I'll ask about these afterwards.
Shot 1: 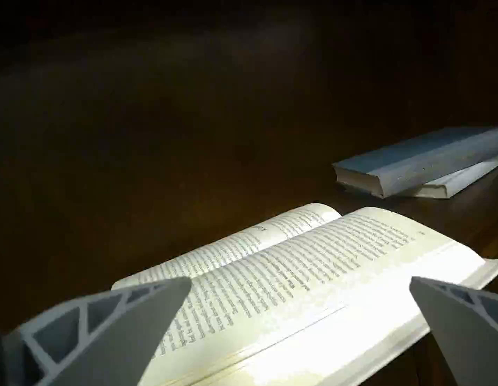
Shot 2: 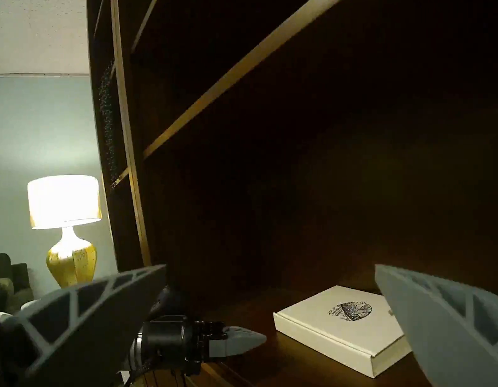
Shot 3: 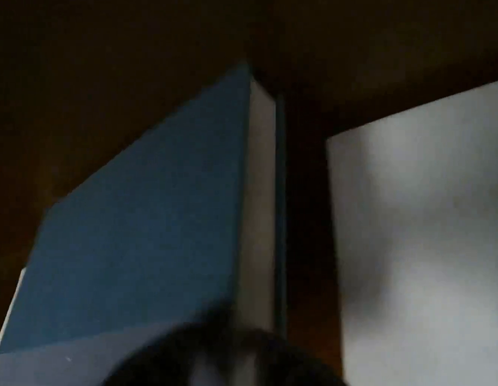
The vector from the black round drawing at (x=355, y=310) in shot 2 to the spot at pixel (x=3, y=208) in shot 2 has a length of 302 cm.
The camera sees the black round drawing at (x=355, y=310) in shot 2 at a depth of 49 cm.
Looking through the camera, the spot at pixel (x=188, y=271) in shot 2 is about 75 cm away.
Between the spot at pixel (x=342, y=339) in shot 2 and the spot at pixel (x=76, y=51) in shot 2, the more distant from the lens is the spot at pixel (x=76, y=51) in shot 2.
